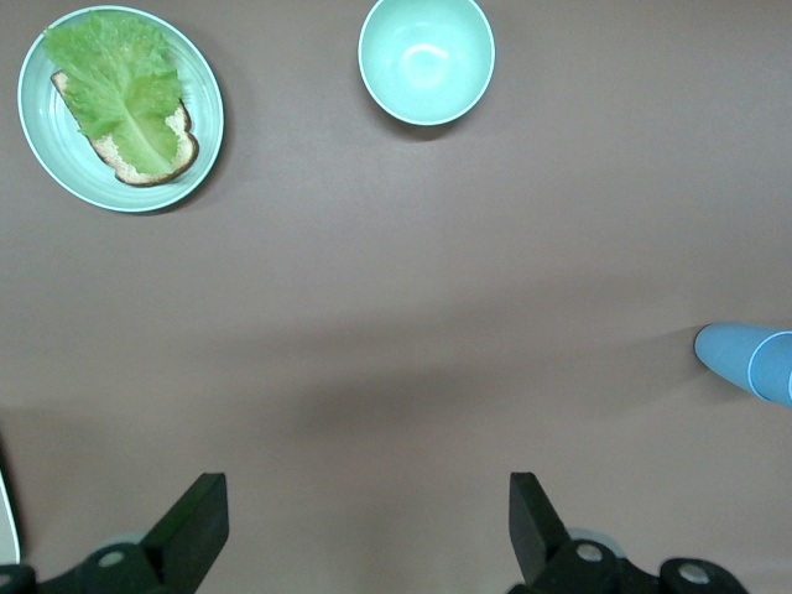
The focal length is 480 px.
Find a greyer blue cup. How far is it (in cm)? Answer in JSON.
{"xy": [749, 355], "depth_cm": 51.7}
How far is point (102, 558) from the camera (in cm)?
10.3
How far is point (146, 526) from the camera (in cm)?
59.2
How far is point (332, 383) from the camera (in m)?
0.578
